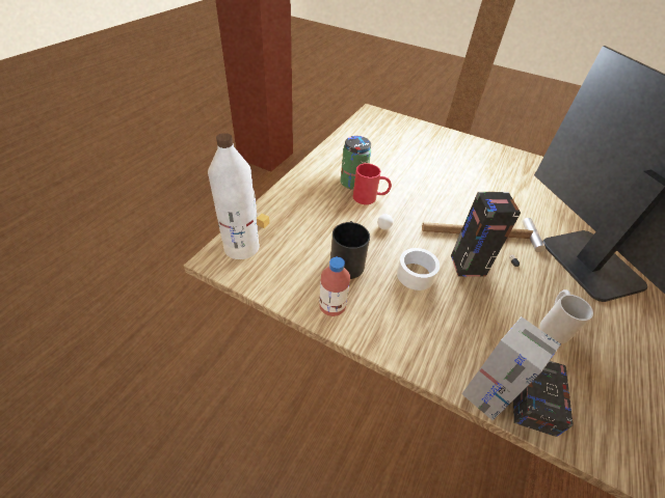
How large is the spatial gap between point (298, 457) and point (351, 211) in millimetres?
1008

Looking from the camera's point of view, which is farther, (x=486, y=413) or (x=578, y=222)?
(x=578, y=222)

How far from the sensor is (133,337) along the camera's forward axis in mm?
1785

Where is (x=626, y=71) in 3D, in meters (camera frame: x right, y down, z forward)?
(0.643, -0.390, 0.837)

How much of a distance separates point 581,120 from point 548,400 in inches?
27.48

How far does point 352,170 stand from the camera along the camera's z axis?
1.112m

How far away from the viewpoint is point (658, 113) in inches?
31.15

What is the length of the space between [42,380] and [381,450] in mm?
1453

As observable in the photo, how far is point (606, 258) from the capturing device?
0.943 m

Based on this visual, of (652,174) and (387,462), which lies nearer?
(652,174)

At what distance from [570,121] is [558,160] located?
10.3 centimetres

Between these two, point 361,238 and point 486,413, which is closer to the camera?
point 486,413

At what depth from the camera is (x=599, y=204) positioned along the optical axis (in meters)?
0.952

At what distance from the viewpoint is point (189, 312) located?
1.897 meters

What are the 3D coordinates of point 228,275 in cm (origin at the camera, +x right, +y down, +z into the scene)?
(-24.8, 6.3, 90.7)

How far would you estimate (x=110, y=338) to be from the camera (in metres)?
1.774

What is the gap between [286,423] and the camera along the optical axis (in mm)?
1560
